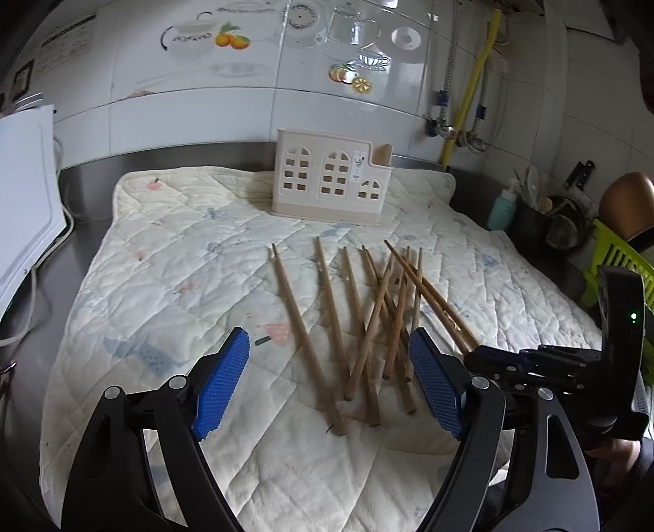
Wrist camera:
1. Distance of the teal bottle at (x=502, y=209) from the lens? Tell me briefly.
Estimated at 54.1 cm.
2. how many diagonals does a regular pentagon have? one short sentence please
a regular pentagon has five diagonals.
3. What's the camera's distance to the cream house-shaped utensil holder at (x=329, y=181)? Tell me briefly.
Estimated at 38.5 cm.
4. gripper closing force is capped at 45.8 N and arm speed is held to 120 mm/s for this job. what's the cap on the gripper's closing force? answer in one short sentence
the closing force is capped at 45.8 N.
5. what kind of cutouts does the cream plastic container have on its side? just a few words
small window-like grid openings
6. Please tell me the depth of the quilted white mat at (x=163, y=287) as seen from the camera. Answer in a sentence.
That's 22.6 cm.
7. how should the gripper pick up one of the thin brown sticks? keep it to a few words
gently pinch it around the middle
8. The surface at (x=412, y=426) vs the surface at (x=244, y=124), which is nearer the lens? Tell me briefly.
The surface at (x=412, y=426), I think.
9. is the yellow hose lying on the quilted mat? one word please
no
